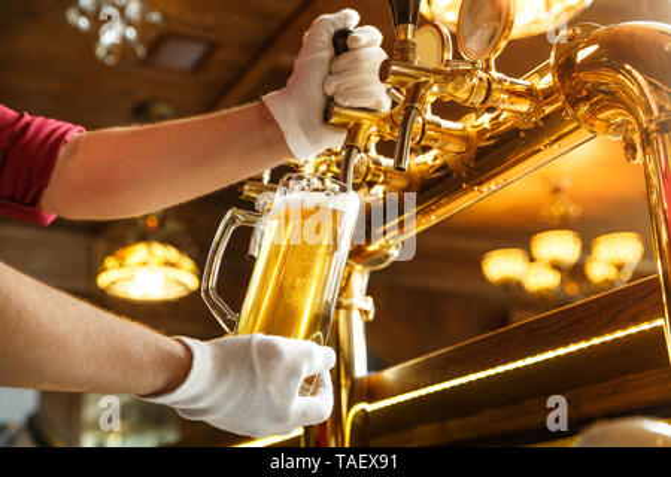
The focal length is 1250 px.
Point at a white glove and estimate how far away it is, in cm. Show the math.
Location: (254, 383)
Edges: (142, 398), (330, 382)
Apparent size = √((330 − 142)² + (398 − 382)²) = 189 px
Actual size ≈ 15.8 cm
Distance from the camera = focal length × actual size ÷ apparent size = 1250 × 15.8 ÷ 189 = 104.5 cm
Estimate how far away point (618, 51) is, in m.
1.086
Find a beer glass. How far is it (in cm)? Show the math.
Location: (290, 260)
Edges: (251, 333), (333, 179)
Apparent size = √((333 − 251)² + (333 − 179)²) = 174 px
Actual size ≈ 16.3 cm
Distance from the camera = focal length × actual size ÷ apparent size = 1250 × 16.3 ÷ 174 = 117.1 cm
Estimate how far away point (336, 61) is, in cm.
123.7
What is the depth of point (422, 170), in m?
1.366
